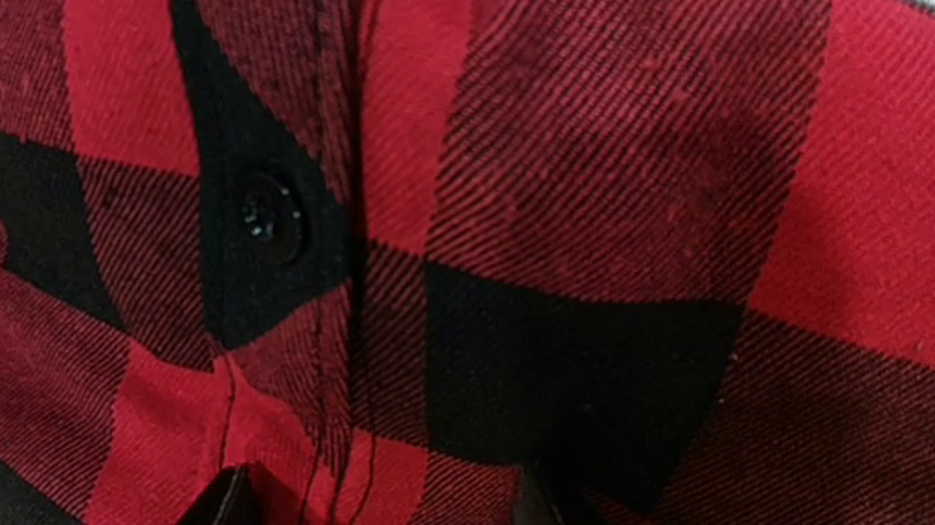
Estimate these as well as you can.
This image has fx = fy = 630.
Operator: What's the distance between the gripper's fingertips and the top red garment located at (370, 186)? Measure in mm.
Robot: 57 mm
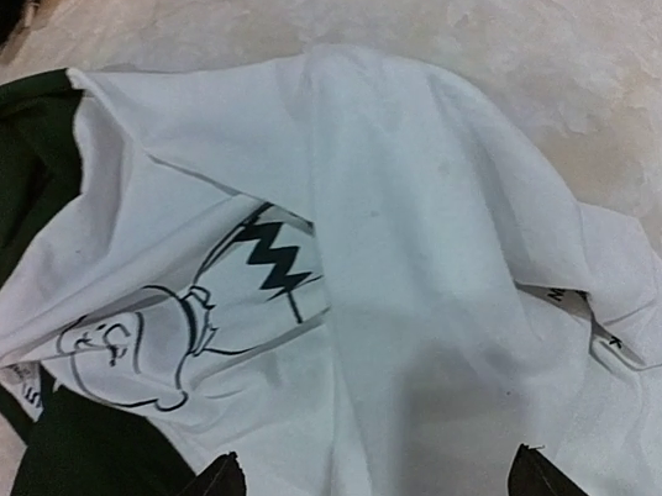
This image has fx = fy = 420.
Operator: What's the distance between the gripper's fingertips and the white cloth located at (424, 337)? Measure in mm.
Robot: 67 mm
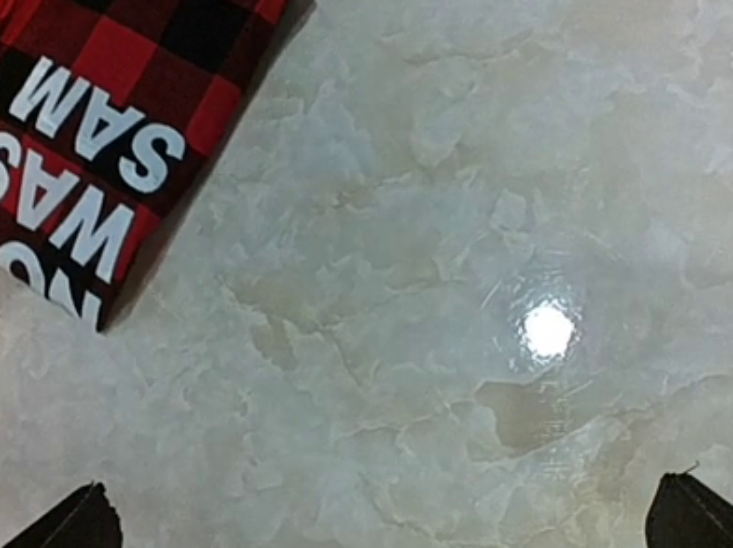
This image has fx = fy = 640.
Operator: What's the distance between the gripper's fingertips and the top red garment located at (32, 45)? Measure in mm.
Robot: 305 mm
